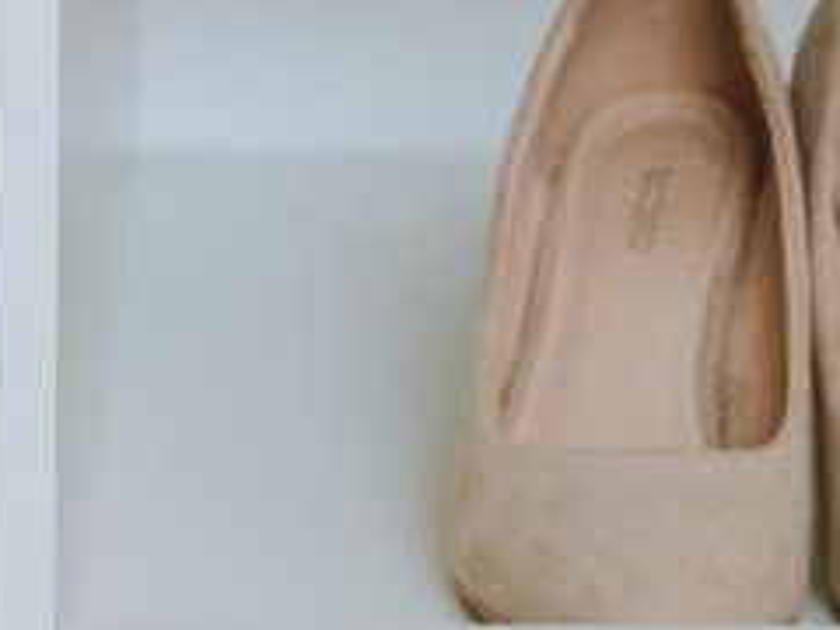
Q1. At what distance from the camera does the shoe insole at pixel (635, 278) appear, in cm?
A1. roughly 92.4 centimetres

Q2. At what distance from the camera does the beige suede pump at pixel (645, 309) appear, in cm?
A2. roughly 91.2 centimetres

